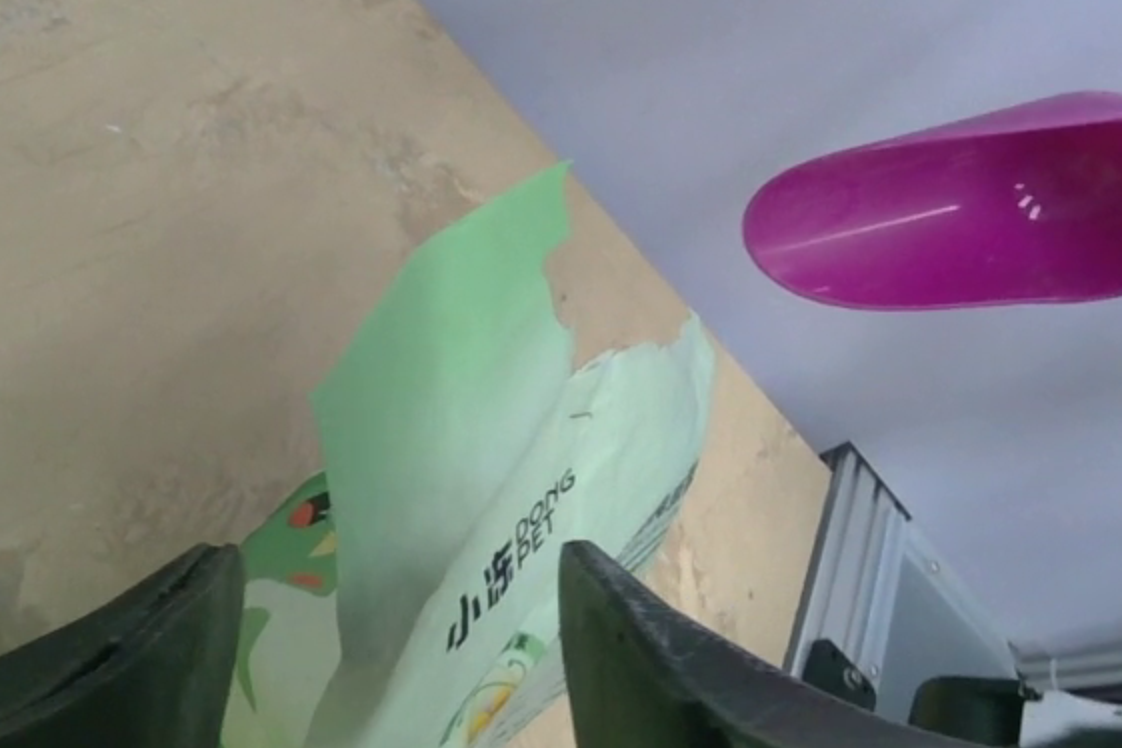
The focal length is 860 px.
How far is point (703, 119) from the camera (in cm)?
63.7
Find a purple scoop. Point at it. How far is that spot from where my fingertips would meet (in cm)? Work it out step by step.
Where the fingertips would meet: pixel (397, 562), depth ≈ 14.8 cm
Purple scoop: pixel (1063, 199), depth ≈ 24.5 cm
Forward = object depth − fingertip depth = 24.5 − 14.8 = 9.7 cm
Right of the fingertips ≈ 18.6 cm
Down from the fingertips ≈ -8.7 cm
Distance = √(forward² + right² + down²) = √(9.7² + 18.6² + (-8.7)²) = 22.7 cm
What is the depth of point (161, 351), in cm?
42.9
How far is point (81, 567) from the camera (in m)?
0.373
